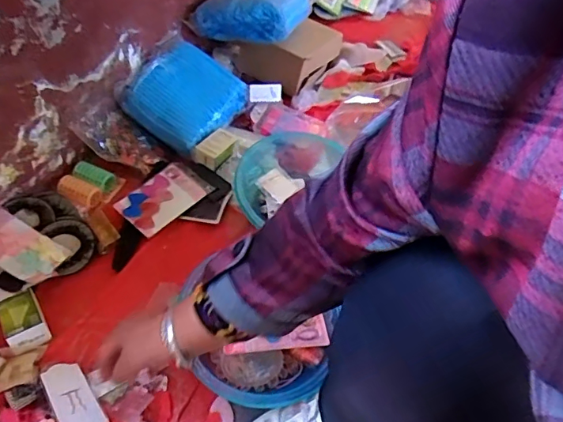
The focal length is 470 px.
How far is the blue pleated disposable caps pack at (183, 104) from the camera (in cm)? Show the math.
Edges: (150, 59), (227, 125)
Actual size ≈ 21.0 cm
Apparent size = √((227 - 150)² + (125 - 59)²) = 101 px
Distance = focal length × actual size / apparent size = 470 × 21.0 / 101 = 97.7 cm
